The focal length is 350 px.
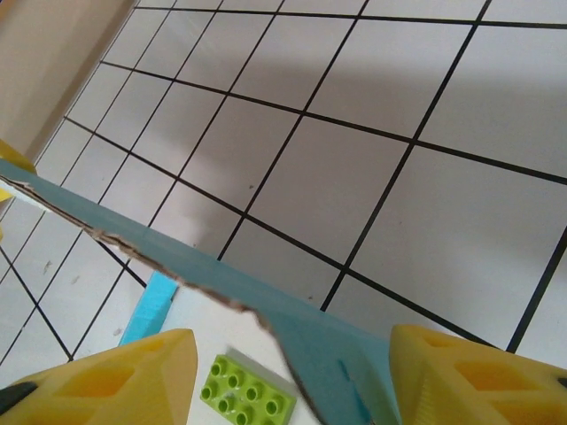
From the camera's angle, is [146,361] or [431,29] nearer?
[146,361]

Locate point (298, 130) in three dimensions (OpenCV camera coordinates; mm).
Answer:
(13, -72, 294)

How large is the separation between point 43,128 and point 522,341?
2.301ft

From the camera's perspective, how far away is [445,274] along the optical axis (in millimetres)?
203

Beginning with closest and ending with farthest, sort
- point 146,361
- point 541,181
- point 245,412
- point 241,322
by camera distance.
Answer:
point 146,361
point 541,181
point 245,412
point 241,322

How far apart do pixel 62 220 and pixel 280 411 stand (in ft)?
1.18

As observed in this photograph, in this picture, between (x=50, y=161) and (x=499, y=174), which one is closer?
(x=499, y=174)

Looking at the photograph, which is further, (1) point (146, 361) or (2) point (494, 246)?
(2) point (494, 246)

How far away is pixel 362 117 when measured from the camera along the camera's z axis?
0.27 meters

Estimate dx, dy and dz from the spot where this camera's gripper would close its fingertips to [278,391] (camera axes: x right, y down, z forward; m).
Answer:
(-0.005, 0.076, 0.125)

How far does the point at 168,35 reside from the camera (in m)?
0.45

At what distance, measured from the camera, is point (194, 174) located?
338mm

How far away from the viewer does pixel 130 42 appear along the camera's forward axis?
0.50 m

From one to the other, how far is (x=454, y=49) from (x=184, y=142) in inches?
10.07

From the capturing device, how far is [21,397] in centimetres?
6.0

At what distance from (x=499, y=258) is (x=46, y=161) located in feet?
1.85

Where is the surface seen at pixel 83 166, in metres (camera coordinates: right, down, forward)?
(-0.255, -0.063, 0.445)

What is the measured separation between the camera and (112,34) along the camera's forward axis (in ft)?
1.84

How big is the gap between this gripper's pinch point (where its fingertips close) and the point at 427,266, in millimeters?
144

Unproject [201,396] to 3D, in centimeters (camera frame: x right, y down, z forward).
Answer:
(-5.5, 12.1, 23.4)

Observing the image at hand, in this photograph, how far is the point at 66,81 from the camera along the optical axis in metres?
0.59

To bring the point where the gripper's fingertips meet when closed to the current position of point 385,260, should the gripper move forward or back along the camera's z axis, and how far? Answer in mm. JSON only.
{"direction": "forward", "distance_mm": 130}

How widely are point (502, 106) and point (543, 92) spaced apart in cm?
2.2

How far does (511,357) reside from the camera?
70mm

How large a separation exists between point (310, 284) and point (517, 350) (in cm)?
12.2

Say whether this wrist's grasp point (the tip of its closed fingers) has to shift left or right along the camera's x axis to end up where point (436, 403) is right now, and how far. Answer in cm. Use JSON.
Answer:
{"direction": "right", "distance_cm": 2.7}

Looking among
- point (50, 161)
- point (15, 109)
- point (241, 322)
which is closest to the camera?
point (241, 322)
